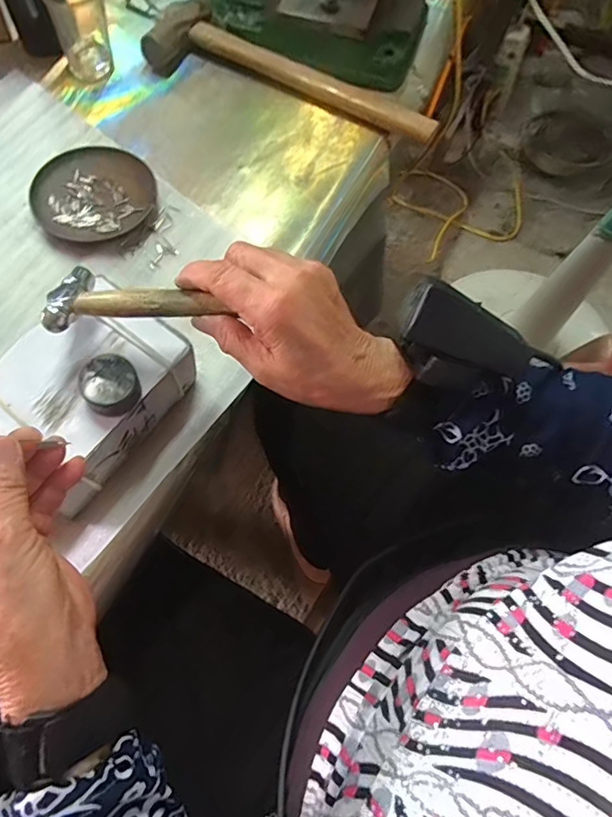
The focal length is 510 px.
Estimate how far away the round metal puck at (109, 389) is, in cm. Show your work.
Edge pixels: (78, 384), (141, 385)
Real size: about 4.2 cm
Size in the image = sqrt((141 - 78)^2 + (385 - 384)^2) = 63 px
Distance from the camera = focal length * real size / size in the image = 510 * 4.2 / 63 = 34.0 cm
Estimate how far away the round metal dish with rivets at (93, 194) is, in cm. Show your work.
Edge pixels: (29, 194), (157, 194)
Real size: about 12.2 cm
Size in the image = 157 - 29 = 128 px
Distance from the camera = focal length * real size / size in the image = 510 * 12.2 / 128 = 48.6 cm
